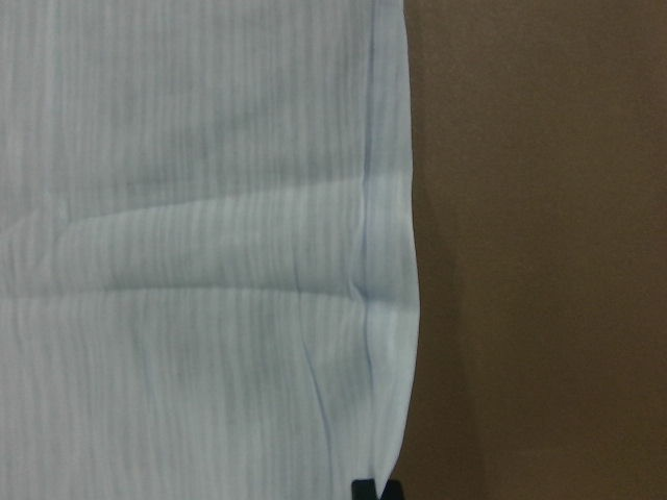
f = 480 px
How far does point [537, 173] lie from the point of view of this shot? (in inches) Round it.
7 in

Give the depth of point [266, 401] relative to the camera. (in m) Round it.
0.17 m

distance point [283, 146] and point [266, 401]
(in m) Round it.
0.09 m

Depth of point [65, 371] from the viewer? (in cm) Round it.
17 cm

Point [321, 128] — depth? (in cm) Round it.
17 cm

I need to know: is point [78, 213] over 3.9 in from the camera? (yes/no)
Yes

